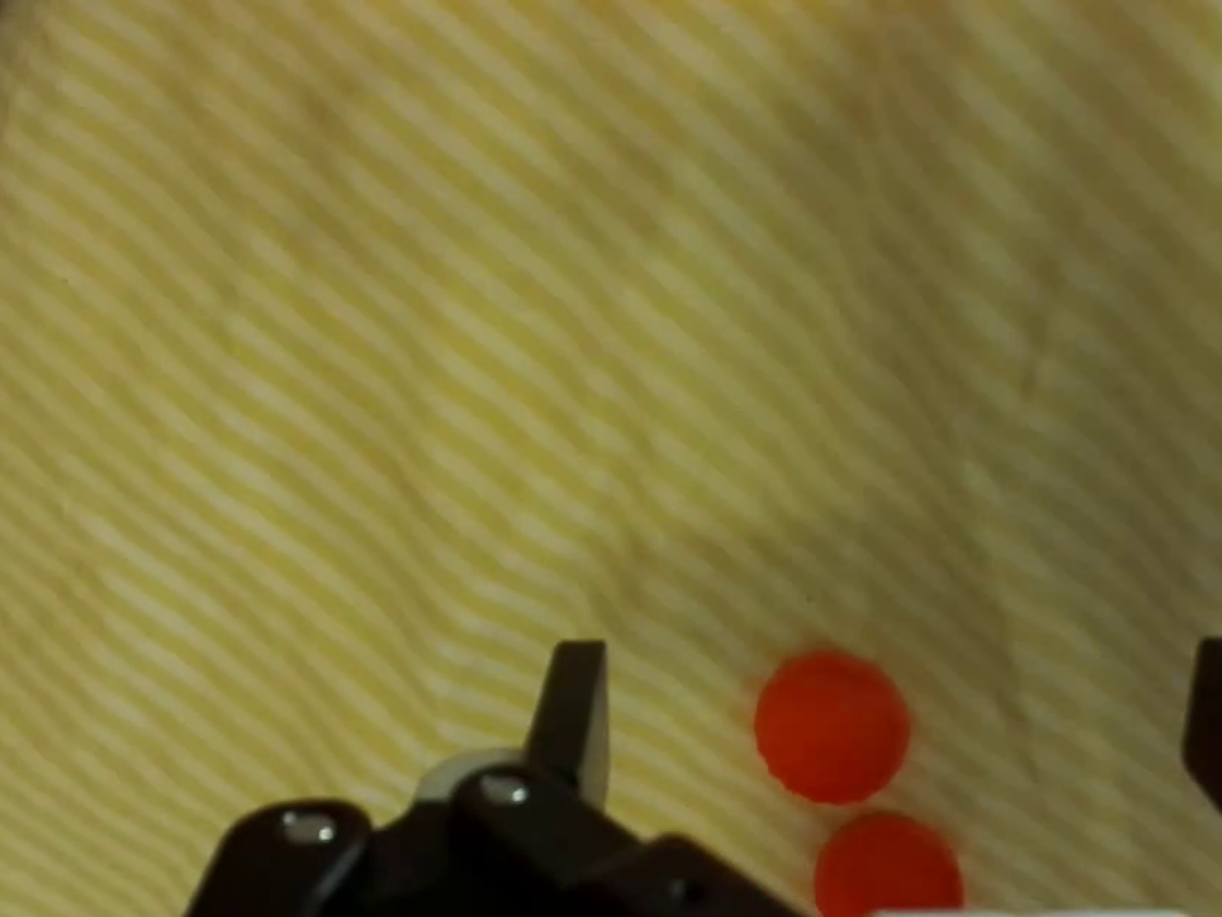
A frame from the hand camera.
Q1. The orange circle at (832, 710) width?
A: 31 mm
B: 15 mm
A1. A: 31 mm

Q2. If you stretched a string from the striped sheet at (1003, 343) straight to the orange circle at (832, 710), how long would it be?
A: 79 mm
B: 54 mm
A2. A: 79 mm

